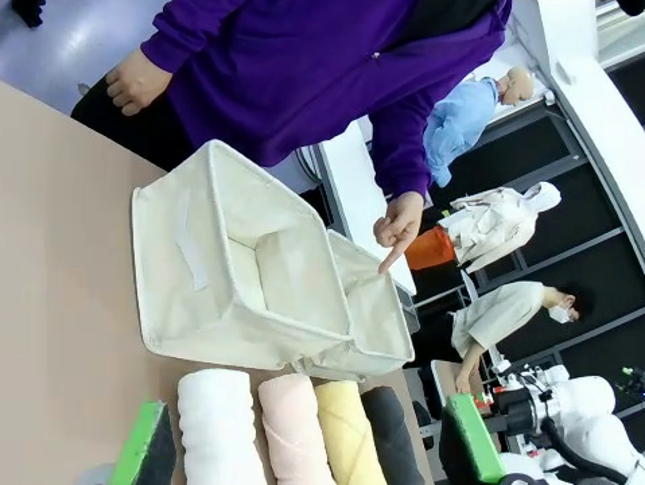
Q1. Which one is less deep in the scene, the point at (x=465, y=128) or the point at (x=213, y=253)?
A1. The point at (x=213, y=253)

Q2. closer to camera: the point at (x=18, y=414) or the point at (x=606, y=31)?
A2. The point at (x=18, y=414)

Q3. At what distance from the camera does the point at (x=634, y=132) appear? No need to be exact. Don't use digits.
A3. Thirteen feet

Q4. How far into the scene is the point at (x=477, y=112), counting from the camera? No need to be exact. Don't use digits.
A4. Seven feet

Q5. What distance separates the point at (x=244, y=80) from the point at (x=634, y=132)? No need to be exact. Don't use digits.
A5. Fifteen feet

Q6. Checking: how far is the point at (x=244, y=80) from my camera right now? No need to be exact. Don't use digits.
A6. Two feet

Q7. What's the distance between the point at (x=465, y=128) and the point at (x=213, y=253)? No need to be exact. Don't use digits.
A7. Six feet

